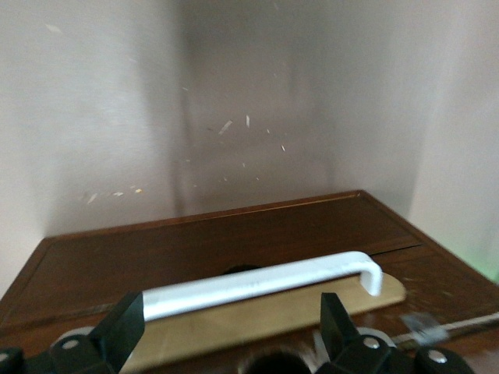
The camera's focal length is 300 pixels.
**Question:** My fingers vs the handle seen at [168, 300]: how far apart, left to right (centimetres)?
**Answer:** left 3.4 cm

